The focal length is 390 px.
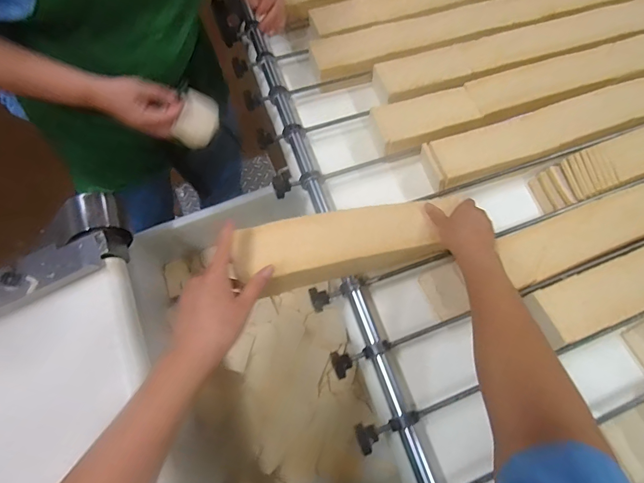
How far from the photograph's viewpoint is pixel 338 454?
0.759m

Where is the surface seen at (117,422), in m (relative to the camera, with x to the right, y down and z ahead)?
(-0.163, 0.147, 0.323)

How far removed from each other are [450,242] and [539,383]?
0.665ft

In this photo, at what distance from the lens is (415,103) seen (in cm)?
66.1

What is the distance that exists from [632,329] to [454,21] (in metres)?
0.617

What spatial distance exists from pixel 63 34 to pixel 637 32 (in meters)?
0.978

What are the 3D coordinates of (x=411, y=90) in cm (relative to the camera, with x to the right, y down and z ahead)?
(16.1, -26.7, 67.4)

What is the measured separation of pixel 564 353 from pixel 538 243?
15.4cm

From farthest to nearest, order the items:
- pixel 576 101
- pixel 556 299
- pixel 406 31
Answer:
1. pixel 406 31
2. pixel 576 101
3. pixel 556 299

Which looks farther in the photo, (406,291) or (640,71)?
(640,71)

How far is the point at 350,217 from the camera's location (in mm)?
522

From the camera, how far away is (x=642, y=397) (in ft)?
1.521

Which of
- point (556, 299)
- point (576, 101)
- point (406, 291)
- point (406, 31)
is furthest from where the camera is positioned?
point (406, 31)

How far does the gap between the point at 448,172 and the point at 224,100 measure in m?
0.616

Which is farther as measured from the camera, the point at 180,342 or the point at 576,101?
the point at 576,101

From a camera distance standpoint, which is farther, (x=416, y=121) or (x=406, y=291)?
(x=416, y=121)

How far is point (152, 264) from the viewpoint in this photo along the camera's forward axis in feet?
2.641

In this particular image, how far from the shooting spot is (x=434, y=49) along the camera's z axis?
706 millimetres

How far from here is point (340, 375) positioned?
497 millimetres

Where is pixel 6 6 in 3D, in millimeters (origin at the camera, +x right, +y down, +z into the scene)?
(-427, -320, 557)

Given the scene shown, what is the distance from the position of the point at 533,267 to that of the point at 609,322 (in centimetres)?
11.6

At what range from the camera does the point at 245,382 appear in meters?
0.813

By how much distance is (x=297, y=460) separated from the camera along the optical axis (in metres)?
0.757
